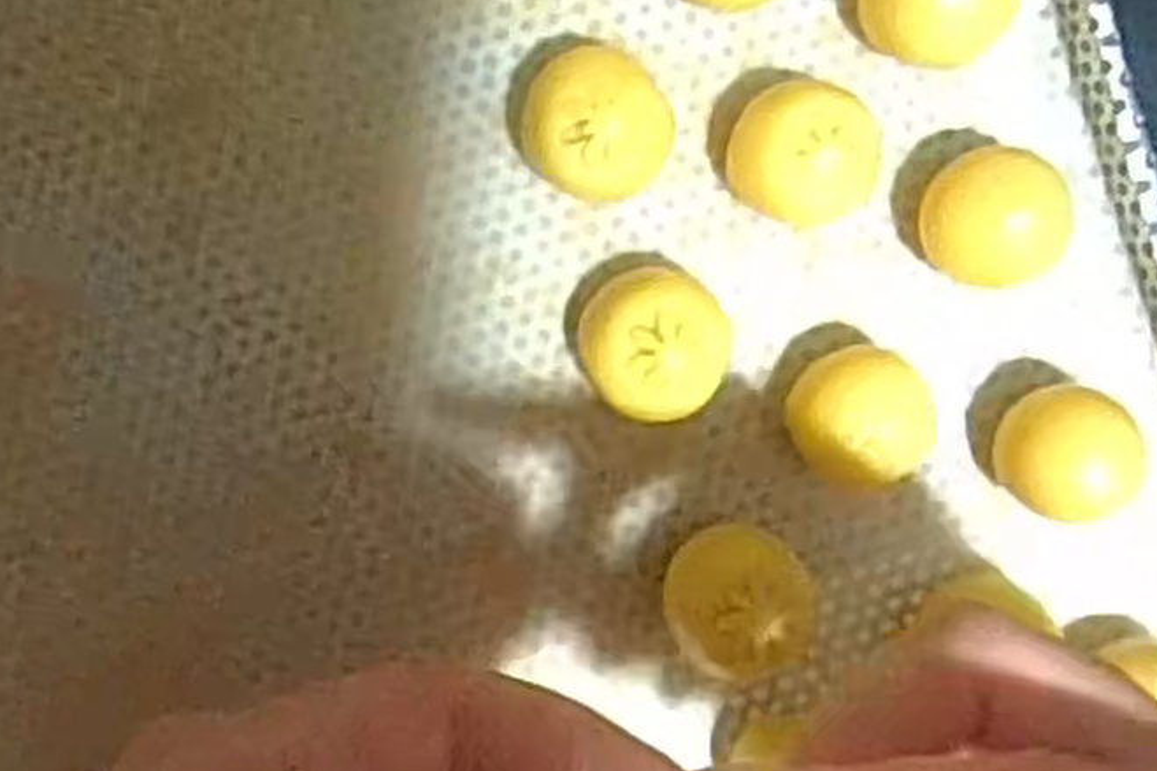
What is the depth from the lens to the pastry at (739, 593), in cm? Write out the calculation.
Edge pixels: (739, 522), (739, 684)
True size across the line of sight ≈ 3.2 cm
Size in the image = 684 - 522 = 162 px
Focal length ≈ 1300 px
Depth = focal length · true size / size in the image = 1300 · 3.2 / 162 = 25.7 cm
